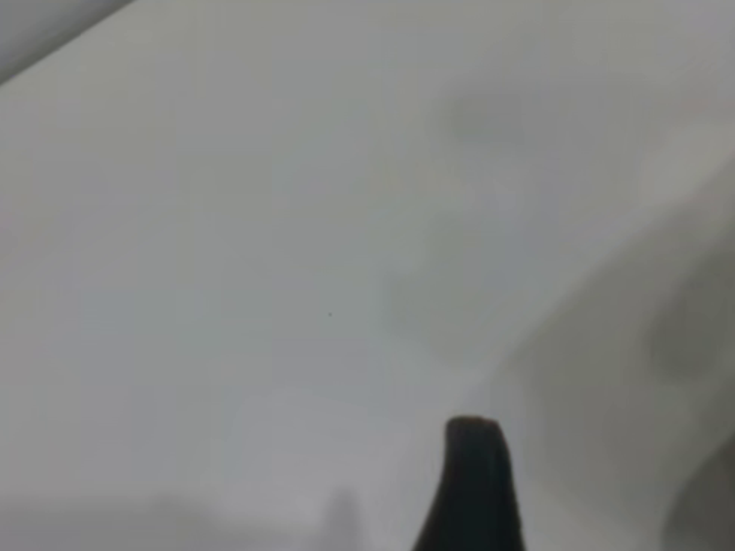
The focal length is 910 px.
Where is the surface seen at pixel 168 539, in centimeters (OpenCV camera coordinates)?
(-7.5, 10.0, 34.8)

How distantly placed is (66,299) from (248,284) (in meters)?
0.07

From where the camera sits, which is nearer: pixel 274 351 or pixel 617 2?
pixel 274 351

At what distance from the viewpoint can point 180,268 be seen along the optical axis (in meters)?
0.38

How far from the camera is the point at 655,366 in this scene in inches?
16.02

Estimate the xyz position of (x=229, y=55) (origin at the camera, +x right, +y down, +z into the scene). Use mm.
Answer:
(-62, -99, 414)

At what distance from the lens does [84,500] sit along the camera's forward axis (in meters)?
0.35

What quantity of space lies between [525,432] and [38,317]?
8.01 inches

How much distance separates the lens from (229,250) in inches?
15.19

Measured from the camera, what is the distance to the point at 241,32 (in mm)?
419

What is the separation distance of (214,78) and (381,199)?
92 mm

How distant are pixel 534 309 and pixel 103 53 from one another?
22.0 centimetres

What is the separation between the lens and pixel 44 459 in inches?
13.67

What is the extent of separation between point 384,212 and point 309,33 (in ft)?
0.31

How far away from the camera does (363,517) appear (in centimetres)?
36.4

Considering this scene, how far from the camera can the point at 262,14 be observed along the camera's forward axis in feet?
1.39

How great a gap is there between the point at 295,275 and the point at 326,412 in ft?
0.20

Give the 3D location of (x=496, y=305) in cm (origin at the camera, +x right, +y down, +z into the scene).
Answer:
(5.7, 1.3, 40.1)

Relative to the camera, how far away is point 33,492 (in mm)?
343
